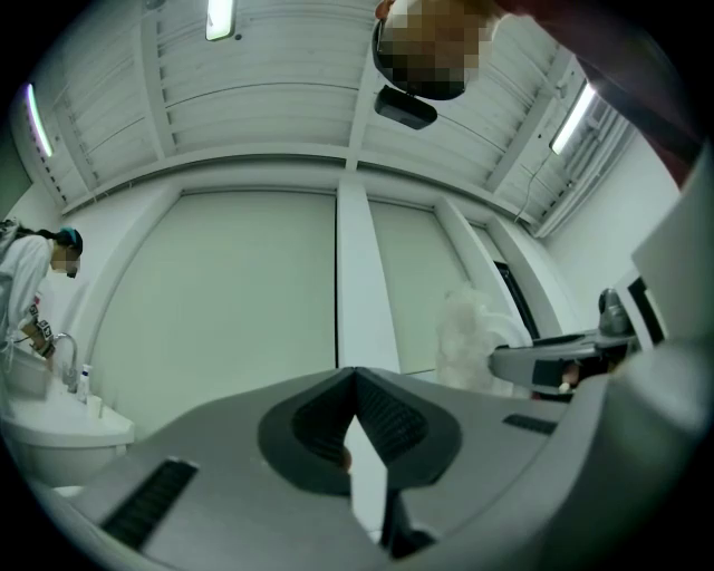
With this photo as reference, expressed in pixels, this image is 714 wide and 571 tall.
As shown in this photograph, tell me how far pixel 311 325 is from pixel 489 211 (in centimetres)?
239.8

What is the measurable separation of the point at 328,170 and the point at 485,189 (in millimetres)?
1933

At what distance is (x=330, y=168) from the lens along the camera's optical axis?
1.296 m

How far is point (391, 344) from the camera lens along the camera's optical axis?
63.7cm

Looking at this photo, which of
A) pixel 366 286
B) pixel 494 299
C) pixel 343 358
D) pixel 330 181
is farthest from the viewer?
pixel 330 181

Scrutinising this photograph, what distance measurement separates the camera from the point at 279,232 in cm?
103.4

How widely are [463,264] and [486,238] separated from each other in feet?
3.367

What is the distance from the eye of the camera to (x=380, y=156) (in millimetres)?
1393

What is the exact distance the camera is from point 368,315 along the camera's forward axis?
68.4 cm

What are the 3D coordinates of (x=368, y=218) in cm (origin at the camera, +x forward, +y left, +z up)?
(104.3, -7.0, 43.8)

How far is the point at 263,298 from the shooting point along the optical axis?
78.4 cm

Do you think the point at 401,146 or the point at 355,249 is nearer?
the point at 355,249

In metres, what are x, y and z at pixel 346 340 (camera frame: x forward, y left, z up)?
(0.609, 0.043, -0.206)

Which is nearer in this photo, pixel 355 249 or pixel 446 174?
pixel 355 249

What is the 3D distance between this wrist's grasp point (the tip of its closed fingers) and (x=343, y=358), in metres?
0.524

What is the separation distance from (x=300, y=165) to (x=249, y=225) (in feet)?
2.358

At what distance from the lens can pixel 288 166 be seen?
3.950 ft

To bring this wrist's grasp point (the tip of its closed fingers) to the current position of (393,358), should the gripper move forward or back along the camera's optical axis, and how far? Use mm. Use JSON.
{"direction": "forward", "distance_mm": 497}

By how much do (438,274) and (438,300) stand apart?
0.224 meters

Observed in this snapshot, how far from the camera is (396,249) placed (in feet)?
3.916

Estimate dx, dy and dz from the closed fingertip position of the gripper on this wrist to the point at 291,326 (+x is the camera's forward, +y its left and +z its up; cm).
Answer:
(63.7, 31.7, -13.7)

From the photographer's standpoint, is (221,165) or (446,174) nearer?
(221,165)

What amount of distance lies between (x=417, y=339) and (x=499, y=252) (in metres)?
1.801

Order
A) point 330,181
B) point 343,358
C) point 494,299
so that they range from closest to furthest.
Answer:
point 343,358 < point 494,299 < point 330,181

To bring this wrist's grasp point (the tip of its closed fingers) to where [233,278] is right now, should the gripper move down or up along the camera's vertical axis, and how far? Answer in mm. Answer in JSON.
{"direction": "up", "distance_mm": 93}

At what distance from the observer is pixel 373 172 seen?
1454mm

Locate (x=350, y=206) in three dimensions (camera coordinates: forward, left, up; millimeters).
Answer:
(1073, 47, 532)
